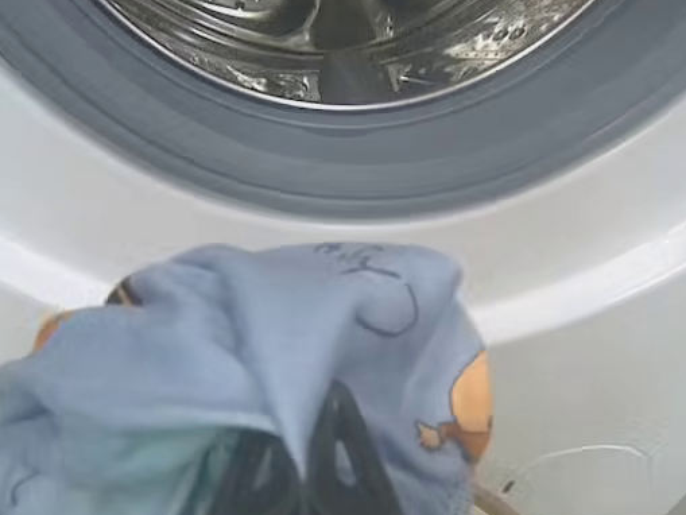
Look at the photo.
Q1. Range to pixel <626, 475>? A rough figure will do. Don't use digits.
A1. three hundred ninety-six millimetres

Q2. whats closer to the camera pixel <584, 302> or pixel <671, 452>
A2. pixel <584, 302>

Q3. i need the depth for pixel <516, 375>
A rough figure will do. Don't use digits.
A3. three hundred twenty-six millimetres

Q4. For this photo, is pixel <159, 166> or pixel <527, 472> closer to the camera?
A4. pixel <159, 166>

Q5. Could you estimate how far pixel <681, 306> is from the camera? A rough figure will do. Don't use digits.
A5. three hundred two millimetres

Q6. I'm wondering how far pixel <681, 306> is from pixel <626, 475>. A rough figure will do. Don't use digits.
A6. one hundred forty-four millimetres

